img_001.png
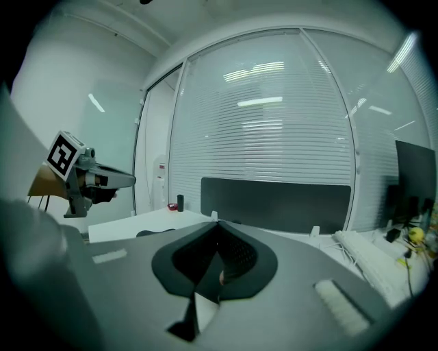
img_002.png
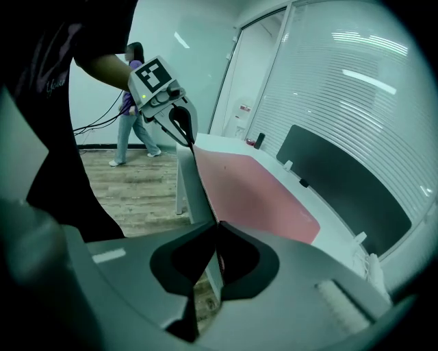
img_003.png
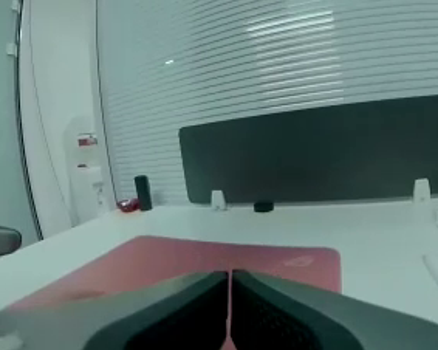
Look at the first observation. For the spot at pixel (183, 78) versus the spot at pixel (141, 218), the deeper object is the spot at pixel (183, 78).
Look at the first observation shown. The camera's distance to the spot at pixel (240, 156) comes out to 0.556 meters.
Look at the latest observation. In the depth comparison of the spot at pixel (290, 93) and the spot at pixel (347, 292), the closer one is the spot at pixel (347, 292).
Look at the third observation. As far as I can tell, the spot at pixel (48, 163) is 1.725 meters from the camera.
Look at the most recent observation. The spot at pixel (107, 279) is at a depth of 0.364 meters.
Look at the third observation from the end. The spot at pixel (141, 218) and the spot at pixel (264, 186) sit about 0.707 meters from each other.
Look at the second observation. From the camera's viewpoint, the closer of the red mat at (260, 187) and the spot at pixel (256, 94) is the red mat at (260, 187).
